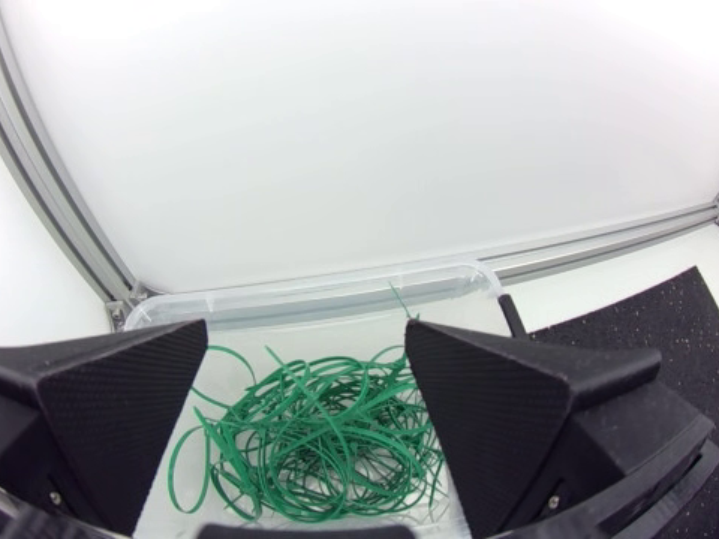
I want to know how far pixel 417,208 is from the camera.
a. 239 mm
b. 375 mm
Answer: b.
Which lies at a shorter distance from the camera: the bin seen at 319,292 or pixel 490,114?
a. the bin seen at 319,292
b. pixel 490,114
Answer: a.
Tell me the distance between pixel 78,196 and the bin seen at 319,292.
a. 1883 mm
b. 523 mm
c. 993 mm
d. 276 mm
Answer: d.
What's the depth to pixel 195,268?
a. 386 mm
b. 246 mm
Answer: a.
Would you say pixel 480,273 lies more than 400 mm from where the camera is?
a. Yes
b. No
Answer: b.
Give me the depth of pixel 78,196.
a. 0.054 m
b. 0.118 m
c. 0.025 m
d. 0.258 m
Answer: d.
